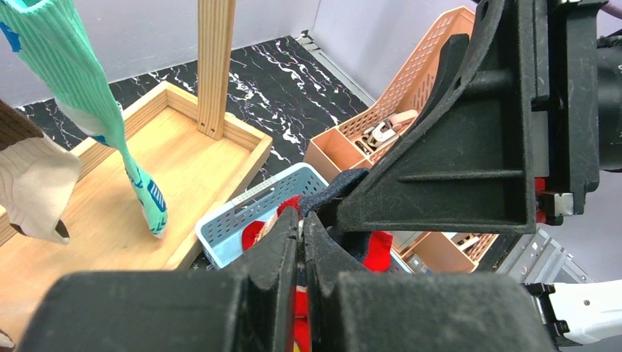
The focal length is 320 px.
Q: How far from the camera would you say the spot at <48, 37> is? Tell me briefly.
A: It's about 0.200 metres away.
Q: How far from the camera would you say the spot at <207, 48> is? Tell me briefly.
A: It's about 0.448 metres away.
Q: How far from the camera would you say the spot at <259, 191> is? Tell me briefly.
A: It's about 0.470 metres away.
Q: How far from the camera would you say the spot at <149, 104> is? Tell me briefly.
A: It's about 0.564 metres away.
